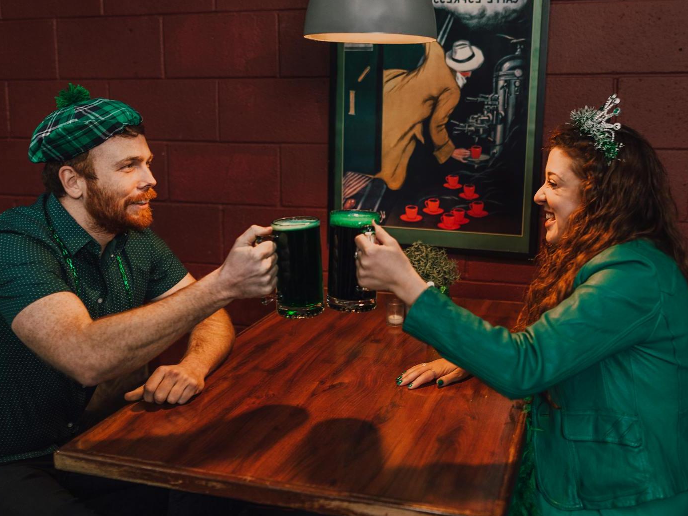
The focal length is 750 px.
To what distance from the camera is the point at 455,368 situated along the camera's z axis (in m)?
1.74

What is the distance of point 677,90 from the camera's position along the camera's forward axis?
2.36 meters

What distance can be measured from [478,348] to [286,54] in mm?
1661

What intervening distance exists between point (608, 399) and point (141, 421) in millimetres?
937

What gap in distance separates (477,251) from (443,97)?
1.77 feet

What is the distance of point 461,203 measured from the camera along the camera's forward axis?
2.60 metres

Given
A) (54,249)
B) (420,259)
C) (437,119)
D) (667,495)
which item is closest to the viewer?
(667,495)

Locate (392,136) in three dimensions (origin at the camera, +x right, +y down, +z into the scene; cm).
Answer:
(17, -42, 263)

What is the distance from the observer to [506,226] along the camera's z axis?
2.56m

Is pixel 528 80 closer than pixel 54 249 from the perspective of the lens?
No

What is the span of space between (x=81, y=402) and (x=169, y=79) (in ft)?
4.60

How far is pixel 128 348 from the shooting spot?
1623 millimetres

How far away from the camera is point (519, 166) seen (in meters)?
2.51

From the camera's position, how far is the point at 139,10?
2.83m

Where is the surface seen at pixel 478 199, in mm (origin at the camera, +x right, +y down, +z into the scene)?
(462, -199, 2577)

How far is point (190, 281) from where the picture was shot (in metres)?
2.25

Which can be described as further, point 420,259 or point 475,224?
point 475,224

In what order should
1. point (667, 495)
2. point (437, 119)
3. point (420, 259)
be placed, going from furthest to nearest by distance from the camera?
1. point (437, 119)
2. point (420, 259)
3. point (667, 495)

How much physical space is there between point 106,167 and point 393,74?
1.10m

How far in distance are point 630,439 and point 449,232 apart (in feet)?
4.09

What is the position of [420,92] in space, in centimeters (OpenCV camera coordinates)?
(26, -57, 257)

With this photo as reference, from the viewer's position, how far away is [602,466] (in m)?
1.49

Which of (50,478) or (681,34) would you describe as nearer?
(50,478)
